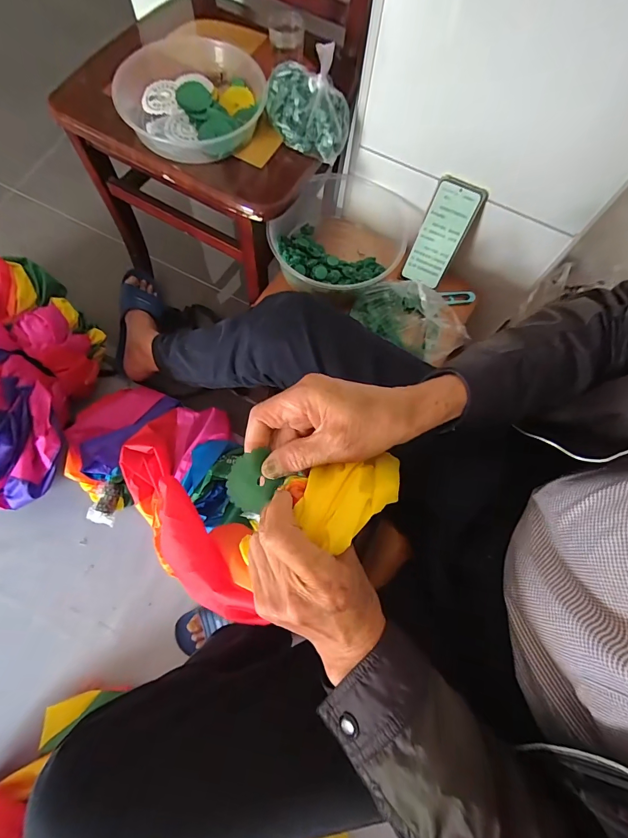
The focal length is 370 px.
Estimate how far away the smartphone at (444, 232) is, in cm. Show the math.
Edges: (465, 182), (423, 284)
True size across the view ≈ 19.2 cm
Size in the image = sqrt((465 - 423)^2 + (284 - 182)^2) = 110 px
Distance from the camera = focal length * true size / size in the image = 370 * 19.2 / 110 = 64.6 cm
